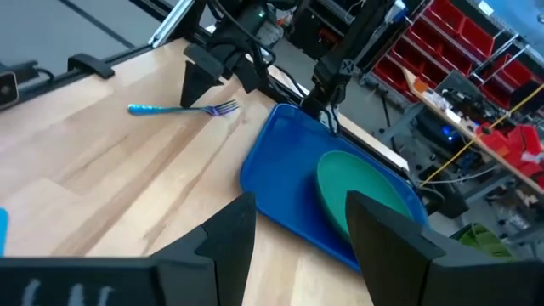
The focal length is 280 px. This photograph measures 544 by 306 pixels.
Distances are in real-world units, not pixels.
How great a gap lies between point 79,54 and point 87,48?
141.8 centimetres

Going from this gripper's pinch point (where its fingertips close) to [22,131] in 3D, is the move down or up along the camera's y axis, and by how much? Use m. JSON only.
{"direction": "up", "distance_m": 0.045}

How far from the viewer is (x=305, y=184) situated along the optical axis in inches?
20.18

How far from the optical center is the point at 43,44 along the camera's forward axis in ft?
4.56

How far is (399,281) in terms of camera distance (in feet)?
0.23

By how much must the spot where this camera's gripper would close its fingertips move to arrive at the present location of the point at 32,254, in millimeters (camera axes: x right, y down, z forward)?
(-224, 70, 133)

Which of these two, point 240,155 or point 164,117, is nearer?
point 164,117

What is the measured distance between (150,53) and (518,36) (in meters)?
4.42

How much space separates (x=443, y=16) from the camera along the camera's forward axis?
3.27 metres

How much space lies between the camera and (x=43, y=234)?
0.26 m

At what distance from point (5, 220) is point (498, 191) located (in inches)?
177.03

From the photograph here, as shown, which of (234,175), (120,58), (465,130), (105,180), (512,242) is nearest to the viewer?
(105,180)

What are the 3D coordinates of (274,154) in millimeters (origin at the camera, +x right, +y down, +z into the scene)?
(4, -2, 522)

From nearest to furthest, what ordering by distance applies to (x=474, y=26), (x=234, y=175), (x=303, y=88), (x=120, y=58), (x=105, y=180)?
1. (x=105, y=180)
2. (x=234, y=175)
3. (x=120, y=58)
4. (x=303, y=88)
5. (x=474, y=26)

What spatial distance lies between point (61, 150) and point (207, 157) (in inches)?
7.20

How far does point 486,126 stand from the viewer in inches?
93.06

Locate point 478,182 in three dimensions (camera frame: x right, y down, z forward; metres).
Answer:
(2.247, 0.296, 2.982)

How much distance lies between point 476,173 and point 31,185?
3587 mm

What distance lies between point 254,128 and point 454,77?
2.70 meters

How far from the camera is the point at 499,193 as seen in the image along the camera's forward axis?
11.391ft

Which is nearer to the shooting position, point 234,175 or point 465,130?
point 234,175

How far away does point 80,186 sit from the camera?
11.82 inches

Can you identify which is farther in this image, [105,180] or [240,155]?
[240,155]

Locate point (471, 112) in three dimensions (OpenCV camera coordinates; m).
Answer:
(1.716, -0.368, 2.356)

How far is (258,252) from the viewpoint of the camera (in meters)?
0.37

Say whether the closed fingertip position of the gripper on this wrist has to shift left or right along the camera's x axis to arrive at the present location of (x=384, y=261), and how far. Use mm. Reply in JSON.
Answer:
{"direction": "right", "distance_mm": 20}

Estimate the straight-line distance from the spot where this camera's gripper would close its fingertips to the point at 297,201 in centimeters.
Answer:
36.8
